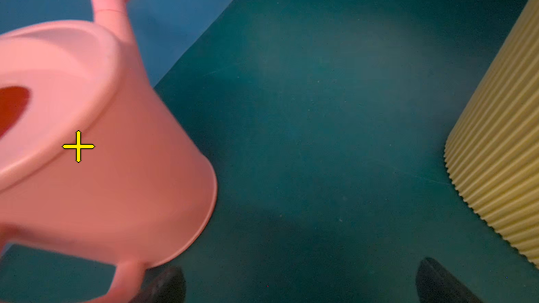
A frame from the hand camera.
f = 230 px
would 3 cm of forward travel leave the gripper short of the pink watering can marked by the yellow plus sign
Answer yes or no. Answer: No
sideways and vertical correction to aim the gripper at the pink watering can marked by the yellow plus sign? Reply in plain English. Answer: That's 7.7 cm left and 4.8 cm up.
